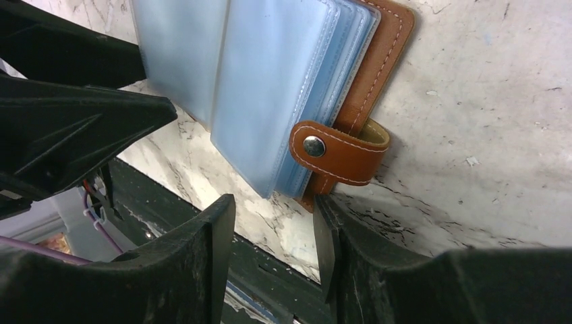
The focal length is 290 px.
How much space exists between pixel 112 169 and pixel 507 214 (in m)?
0.376

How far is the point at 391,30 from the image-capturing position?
0.101 meters

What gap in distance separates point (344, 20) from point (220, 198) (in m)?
0.091

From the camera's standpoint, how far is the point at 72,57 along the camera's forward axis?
0.168 m

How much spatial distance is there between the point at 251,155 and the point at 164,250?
7.7 cm

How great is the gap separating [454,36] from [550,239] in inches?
2.96

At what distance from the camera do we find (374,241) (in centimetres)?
8.6

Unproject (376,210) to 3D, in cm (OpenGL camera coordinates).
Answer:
(4.1, -2.2, -13.7)

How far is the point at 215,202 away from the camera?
131 mm

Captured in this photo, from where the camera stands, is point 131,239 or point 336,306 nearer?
point 336,306

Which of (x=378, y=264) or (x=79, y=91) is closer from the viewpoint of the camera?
(x=378, y=264)

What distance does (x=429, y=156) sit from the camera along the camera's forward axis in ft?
0.371

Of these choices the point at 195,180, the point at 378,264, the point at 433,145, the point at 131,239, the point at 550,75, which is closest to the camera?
the point at 378,264

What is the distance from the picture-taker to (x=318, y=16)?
0.333 feet

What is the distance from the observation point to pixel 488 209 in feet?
0.350

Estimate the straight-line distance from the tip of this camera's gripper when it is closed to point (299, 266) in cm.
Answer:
6.2

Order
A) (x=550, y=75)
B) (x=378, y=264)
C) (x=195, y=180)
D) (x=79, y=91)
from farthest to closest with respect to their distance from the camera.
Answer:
(x=195, y=180), (x=79, y=91), (x=550, y=75), (x=378, y=264)

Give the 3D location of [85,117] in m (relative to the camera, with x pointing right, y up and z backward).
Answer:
(-0.100, 0.023, -0.143)

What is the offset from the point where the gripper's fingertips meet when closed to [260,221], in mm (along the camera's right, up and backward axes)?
(-12, -20, -48)

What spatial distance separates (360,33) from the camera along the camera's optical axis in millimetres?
101

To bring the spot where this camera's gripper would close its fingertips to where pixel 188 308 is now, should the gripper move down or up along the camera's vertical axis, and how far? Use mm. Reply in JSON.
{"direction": "down", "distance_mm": 20}

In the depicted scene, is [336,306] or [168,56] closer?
[336,306]

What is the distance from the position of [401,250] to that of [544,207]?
57 mm

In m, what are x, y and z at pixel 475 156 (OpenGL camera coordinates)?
(0.067, 0.003, -0.103)

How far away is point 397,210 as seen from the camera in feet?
0.426

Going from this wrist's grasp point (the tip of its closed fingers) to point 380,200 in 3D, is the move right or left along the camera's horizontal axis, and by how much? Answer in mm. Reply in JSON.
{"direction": "right", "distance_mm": 49}

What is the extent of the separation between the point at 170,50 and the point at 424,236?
16.8 centimetres
